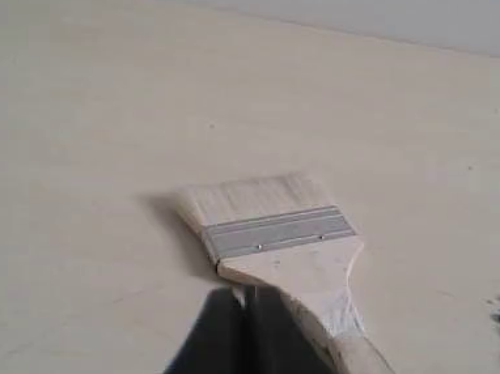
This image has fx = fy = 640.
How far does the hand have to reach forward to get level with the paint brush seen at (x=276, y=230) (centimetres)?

26.2 centimetres.

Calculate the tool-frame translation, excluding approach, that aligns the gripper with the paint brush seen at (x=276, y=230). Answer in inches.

Right 0.9 inches, down 4.3 inches.

